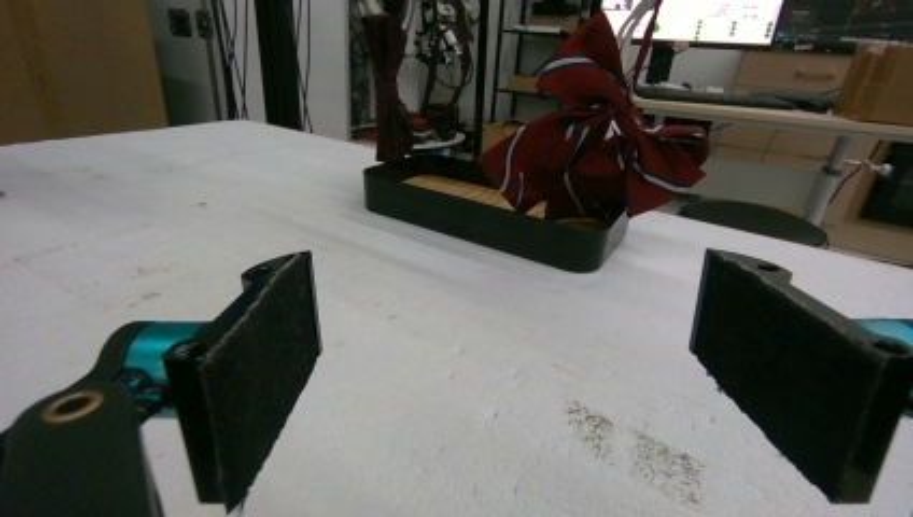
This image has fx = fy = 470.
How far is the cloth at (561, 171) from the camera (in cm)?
28.8
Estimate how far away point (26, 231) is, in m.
0.303
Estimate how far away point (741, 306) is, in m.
0.083
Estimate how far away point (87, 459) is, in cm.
4.8
